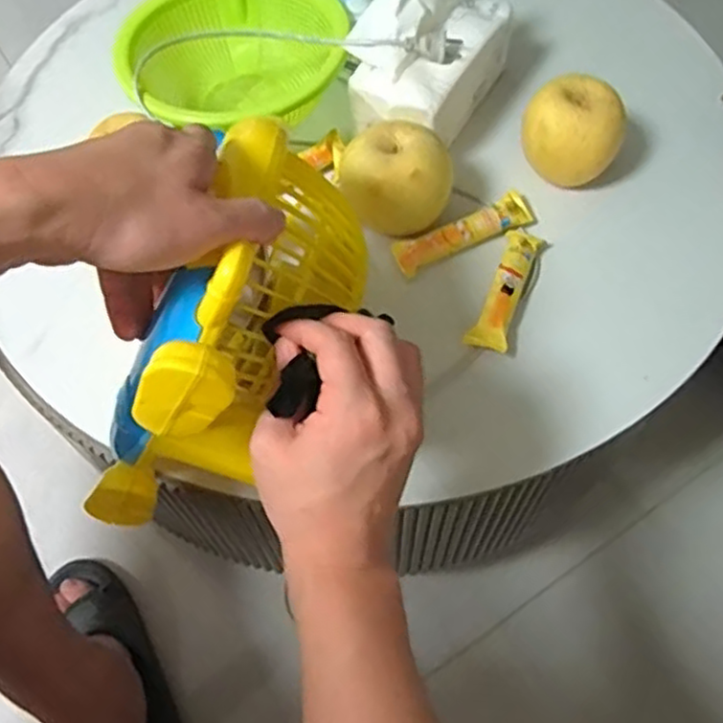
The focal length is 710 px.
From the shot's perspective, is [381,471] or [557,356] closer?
[381,471]

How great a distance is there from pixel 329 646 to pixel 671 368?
15.33 inches

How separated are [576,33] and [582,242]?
0.935 ft

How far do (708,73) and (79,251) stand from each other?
2.317ft

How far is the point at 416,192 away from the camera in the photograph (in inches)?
23.74

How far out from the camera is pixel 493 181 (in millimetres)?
702

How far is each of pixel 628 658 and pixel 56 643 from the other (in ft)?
1.90

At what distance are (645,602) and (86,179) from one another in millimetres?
745

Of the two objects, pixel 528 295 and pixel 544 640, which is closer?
pixel 528 295

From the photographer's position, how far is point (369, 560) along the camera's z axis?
0.37 m

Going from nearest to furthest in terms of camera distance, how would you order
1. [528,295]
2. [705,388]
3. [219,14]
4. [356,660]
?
[356,660], [528,295], [219,14], [705,388]

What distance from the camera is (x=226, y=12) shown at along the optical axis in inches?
29.20

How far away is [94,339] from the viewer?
65.3cm

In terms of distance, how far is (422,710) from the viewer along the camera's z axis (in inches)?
13.15

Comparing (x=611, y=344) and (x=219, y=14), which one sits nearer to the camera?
(x=611, y=344)

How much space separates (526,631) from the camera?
2.624 feet

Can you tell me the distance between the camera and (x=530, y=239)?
63.2 centimetres

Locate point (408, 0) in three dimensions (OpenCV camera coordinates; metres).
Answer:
(0.042, -0.326, 0.647)

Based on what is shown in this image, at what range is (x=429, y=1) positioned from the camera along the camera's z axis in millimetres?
658

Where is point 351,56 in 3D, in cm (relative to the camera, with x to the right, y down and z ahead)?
(-0.9, -28.3, 66.3)

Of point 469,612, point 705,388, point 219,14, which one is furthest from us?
point 705,388

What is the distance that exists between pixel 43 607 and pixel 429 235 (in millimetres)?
458

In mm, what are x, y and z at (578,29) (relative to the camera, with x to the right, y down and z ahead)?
(240, -367, 795)
